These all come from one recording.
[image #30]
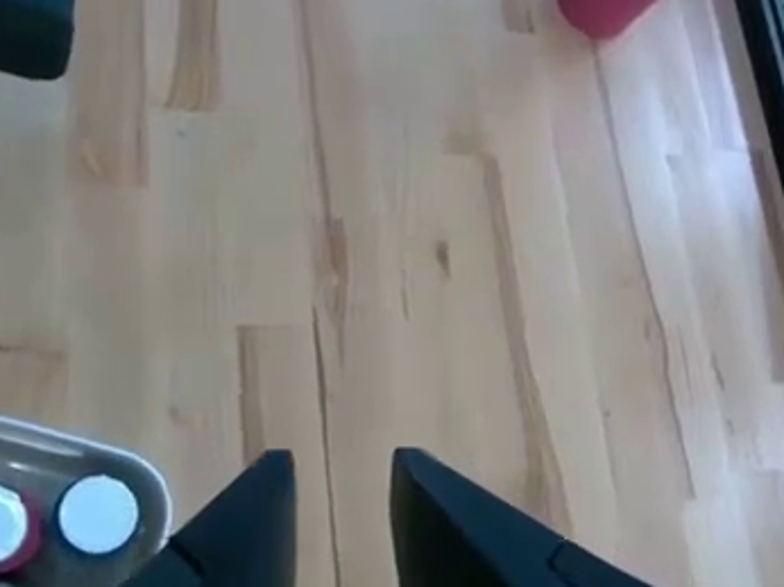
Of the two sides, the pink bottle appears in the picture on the right.
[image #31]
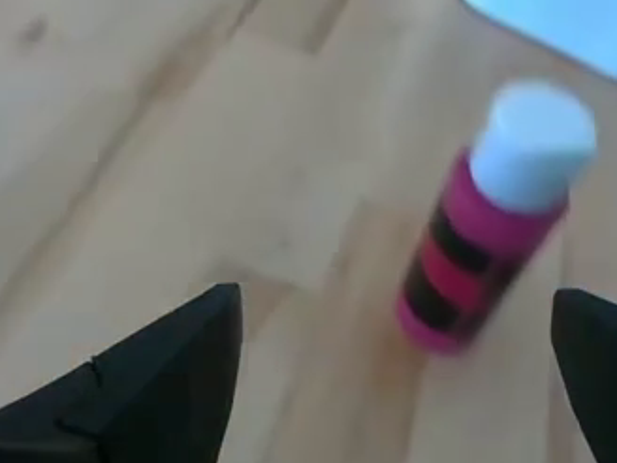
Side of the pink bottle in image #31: right.
